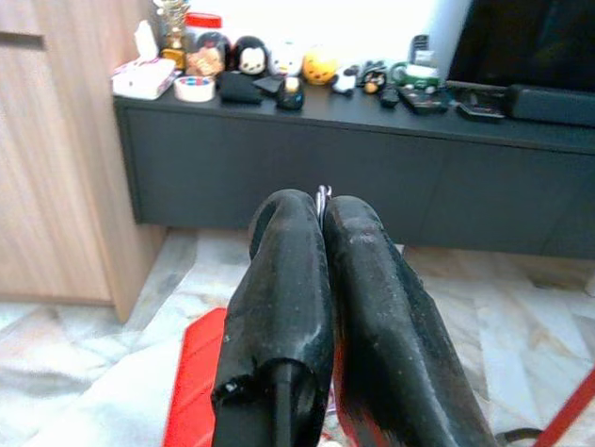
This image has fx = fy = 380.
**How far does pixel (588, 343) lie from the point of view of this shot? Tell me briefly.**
Somewhere near 114.0 cm.

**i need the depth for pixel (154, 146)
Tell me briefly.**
92.1 cm or so.

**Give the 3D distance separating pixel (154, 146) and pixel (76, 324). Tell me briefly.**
~53.3 cm

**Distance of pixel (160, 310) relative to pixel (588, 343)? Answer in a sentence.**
I'd say 126.6 cm.

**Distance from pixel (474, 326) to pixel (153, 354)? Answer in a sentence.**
My estimate is 92.4 cm.

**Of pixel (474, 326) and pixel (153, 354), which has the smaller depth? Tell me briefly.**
Pixel (153, 354).

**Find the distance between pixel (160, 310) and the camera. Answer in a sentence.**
It's roughly 109.9 cm from the lens.

